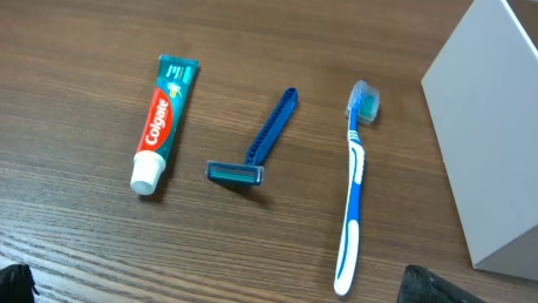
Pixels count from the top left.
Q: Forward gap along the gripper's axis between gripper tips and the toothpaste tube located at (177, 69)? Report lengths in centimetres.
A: 24.5 centimetres
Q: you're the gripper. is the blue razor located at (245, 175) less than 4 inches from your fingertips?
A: no
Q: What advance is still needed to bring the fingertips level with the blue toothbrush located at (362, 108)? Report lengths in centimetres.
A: 22.5 centimetres
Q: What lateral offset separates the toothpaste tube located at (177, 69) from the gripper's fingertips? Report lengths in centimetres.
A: left: 3.5 centimetres
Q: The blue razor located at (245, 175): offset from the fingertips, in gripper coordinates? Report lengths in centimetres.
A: right: 1.8 centimetres, down: 5.7 centimetres, forward: 15.2 centimetres
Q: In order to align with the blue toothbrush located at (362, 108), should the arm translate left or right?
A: right
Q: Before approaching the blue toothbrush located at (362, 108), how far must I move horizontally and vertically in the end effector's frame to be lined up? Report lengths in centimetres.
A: right: 11.8 centimetres, down: 3.6 centimetres
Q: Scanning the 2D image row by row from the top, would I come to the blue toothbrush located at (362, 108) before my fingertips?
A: yes
